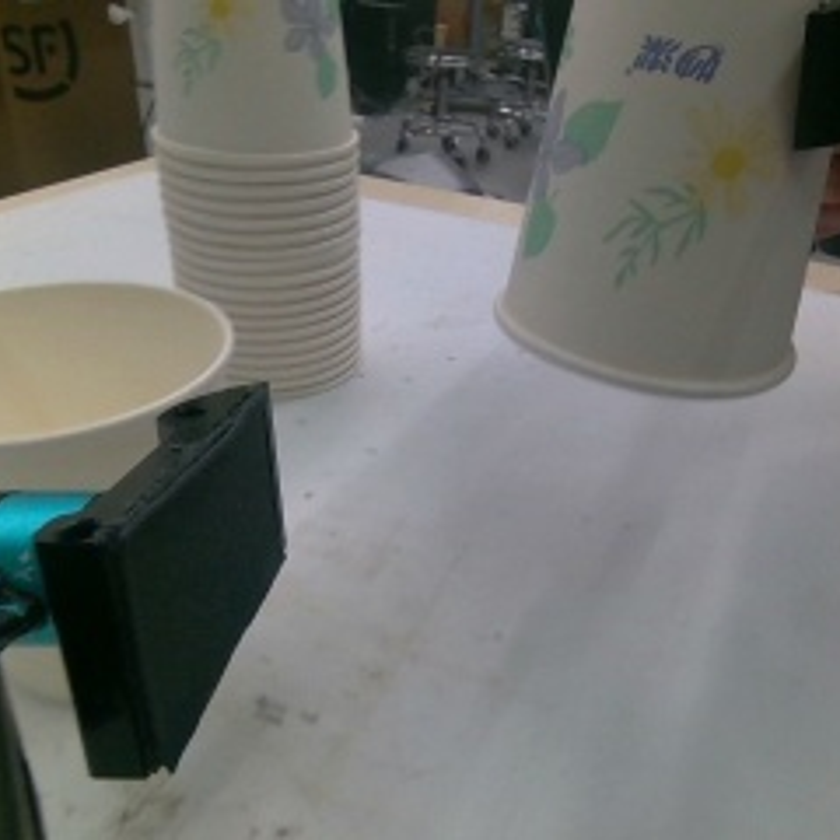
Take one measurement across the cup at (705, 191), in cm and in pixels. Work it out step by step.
Actual span: about 5.3 cm
Opposite edges: (539, 164), (812, 209)
Span in the image = sqrt((812 - 539)^2 + (209 - 164)^2) = 277 px
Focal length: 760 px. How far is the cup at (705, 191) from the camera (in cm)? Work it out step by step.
Distance from the camera = focal length * actual span / span in the image = 760 * 5.3 / 277 = 14.5 cm
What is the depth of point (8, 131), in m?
2.167
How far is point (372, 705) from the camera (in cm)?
18.6
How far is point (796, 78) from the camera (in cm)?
12.9
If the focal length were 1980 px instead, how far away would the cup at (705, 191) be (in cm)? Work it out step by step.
Distance from the camera = focal length * actual span / span in the image = 1980 * 5.3 / 277 = 37.9 cm
